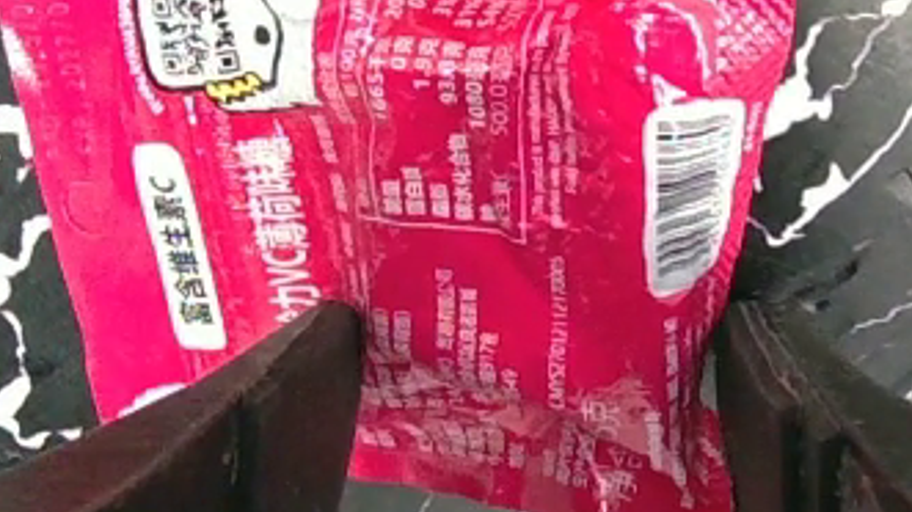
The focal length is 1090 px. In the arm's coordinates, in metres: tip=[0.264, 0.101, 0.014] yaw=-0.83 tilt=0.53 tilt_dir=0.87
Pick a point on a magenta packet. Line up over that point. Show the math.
Magenta packet: pixel (433, 150)
Where the gripper would land: (541, 322)
Error right in the image ≈ -0.011 m
Error up in the image ≈ 0.029 m
Image right, in the arm's axes = (cos(yaw), sin(yaw)) = (cos(-0.83), sin(-0.83)) = (0.675, -0.738)
Image up, in the arm's axes = (-sin(yaw), cos(yaw)) = (0.738, 0.675)
Move = error right × image right + error up × image up = -0.011 × (0.675, -0.738) + 0.029 × (0.738, 0.675) = (0.014, 0.028) m
Goal = tip + move = (0.264, 0.101) + (0.014, 0.028) = (0.278, 0.129) m
Length of the move = √(0.014² + 0.028²) = 0.031 m
Lined up before moving (within 0.02 m)? 0.031 ≥ 0.02, so no
